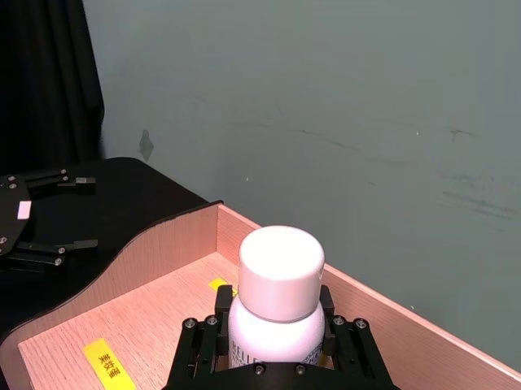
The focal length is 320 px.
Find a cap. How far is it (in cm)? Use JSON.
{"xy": [281, 266], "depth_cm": 11.7}
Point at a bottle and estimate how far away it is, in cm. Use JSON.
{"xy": [275, 318], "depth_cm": 11.9}
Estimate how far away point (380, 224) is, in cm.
37.7
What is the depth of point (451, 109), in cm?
29.5
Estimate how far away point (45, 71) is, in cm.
76.0
